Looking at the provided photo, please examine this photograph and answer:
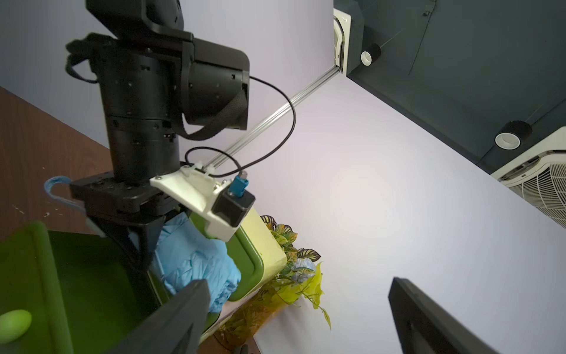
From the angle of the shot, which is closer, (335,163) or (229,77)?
(229,77)

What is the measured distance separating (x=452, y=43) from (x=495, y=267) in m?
1.78

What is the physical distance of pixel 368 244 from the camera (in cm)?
66.4

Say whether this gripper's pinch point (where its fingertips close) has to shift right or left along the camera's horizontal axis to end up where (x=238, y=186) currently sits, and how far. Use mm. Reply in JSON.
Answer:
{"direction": "left", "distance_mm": 55}

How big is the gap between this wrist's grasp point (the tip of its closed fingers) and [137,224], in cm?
17.8

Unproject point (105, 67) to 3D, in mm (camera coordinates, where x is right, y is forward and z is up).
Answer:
(-162, 173, 90)

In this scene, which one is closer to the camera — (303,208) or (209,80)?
(209,80)

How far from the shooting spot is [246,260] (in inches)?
11.80

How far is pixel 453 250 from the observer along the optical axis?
0.60 meters

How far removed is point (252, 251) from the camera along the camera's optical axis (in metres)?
0.30

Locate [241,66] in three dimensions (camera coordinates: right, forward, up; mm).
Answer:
(-53, 215, 113)

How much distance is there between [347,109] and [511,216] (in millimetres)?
639

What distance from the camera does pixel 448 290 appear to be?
0.57 meters

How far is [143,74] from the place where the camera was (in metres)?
0.18

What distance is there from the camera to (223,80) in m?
0.21

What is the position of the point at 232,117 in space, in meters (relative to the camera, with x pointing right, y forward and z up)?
(-0.061, 0.209, 0.060)

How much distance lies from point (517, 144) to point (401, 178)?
1.53 metres

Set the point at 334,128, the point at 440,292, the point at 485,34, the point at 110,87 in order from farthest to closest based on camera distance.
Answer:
1. the point at 485,34
2. the point at 334,128
3. the point at 440,292
4. the point at 110,87

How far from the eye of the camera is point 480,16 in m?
1.42

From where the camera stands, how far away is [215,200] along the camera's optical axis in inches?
8.10

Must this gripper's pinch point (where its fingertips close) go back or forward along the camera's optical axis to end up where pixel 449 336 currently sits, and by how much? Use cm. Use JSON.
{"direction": "back", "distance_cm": 3.8}

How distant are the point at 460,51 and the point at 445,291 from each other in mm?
1842

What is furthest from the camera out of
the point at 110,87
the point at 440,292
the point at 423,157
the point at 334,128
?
the point at 334,128

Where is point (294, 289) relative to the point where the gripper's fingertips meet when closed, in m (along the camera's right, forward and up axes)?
(0.009, 0.404, -0.211)

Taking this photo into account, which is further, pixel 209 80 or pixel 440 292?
pixel 440 292

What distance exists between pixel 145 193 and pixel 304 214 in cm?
60.6

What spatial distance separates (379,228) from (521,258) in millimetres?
370
